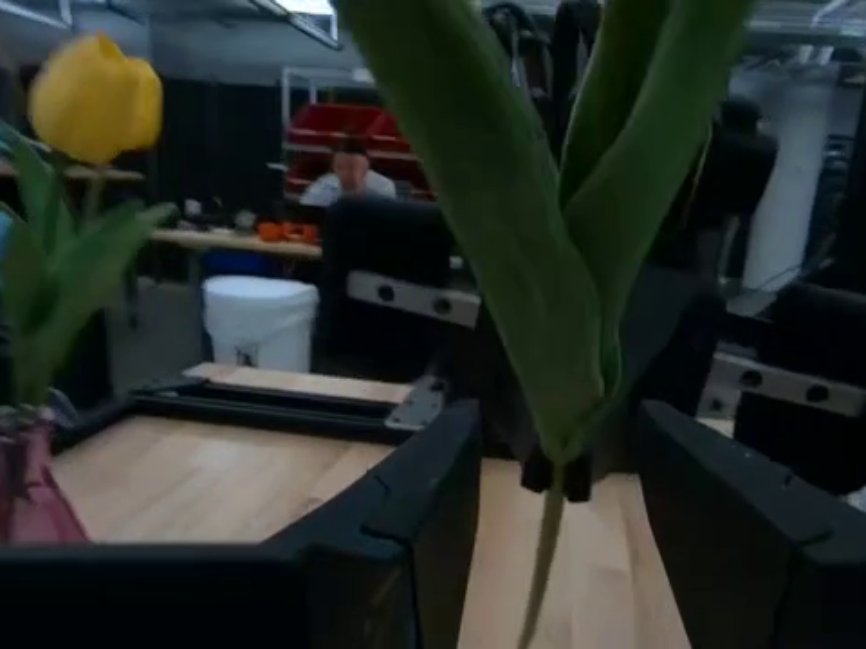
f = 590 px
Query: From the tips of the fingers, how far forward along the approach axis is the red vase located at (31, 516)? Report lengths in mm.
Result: Approx. 156mm.
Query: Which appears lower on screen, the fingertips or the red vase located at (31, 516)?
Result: The red vase located at (31, 516).
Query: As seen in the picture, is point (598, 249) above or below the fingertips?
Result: Above.
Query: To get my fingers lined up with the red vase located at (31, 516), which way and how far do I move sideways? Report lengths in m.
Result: Left: 0.265m.
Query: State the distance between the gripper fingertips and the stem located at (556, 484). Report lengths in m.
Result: Approx. 0.013m.
